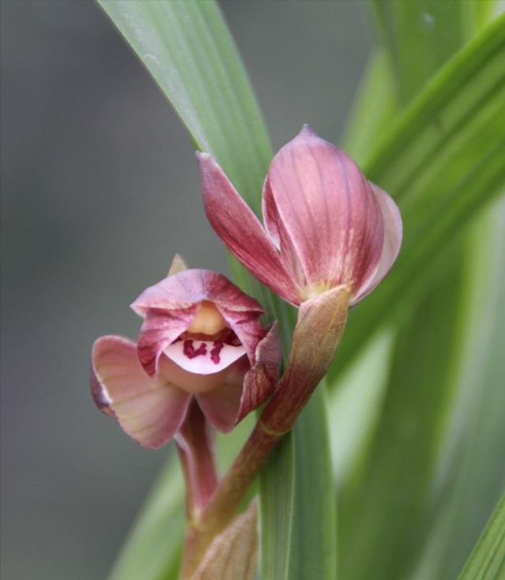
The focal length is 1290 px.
### Which sits further from the lens, point (323, 311) or point (236, 68)? Format: JSON
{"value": "point (236, 68)"}

### Do you think point (411, 160) or point (258, 464) is closer to the camera? Format: JSON
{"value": "point (258, 464)"}

### How far does the white lip lie from the point of view of this shot (cm)? Format: JSON
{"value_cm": 21.0}

### How much distance lies between point (236, 68) and point (323, 311), point to point (cm)? Format: JSON
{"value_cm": 6.0}

